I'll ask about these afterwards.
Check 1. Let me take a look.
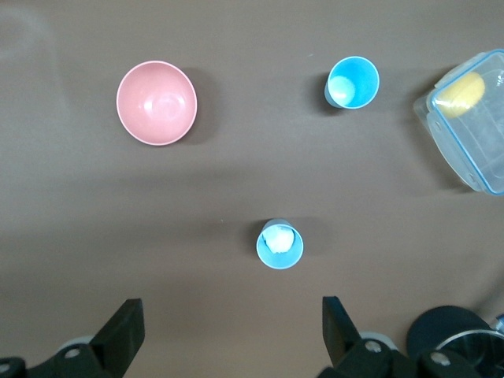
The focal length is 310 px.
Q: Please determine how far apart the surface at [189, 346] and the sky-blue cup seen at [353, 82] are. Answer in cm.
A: 60.2
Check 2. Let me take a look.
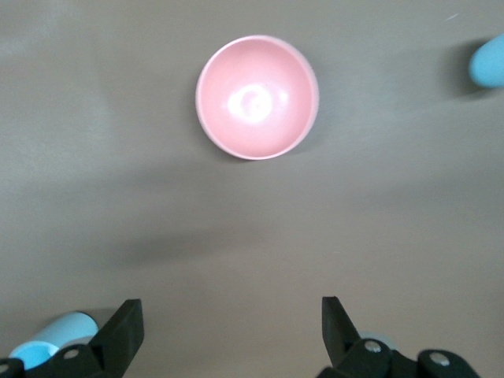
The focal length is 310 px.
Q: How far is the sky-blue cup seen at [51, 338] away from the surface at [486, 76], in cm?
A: 62.1
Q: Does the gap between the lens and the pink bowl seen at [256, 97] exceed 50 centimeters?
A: no
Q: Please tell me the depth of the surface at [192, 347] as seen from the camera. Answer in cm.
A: 44.8
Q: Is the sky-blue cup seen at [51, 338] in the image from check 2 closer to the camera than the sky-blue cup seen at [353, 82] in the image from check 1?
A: yes
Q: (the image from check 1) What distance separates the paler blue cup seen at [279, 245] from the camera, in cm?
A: 55.6
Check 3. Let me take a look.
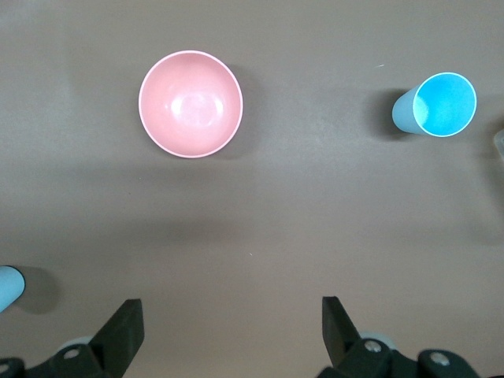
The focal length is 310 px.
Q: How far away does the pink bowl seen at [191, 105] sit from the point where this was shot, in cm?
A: 43.1
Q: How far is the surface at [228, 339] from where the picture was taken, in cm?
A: 49.1
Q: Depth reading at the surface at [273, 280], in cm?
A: 47.8
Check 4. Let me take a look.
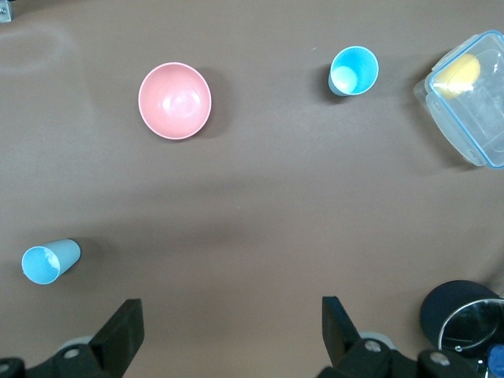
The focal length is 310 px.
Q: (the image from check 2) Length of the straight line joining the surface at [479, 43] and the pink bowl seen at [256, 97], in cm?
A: 29.5
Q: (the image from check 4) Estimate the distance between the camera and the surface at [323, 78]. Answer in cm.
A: 57.4
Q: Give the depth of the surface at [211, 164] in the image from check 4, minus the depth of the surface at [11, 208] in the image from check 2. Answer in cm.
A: 20.3
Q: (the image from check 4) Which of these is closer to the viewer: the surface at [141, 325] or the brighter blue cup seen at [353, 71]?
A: surface at [141, 325]
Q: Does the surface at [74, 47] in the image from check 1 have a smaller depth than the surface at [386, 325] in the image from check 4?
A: yes
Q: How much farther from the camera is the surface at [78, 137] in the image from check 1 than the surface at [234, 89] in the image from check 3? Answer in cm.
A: 17.0
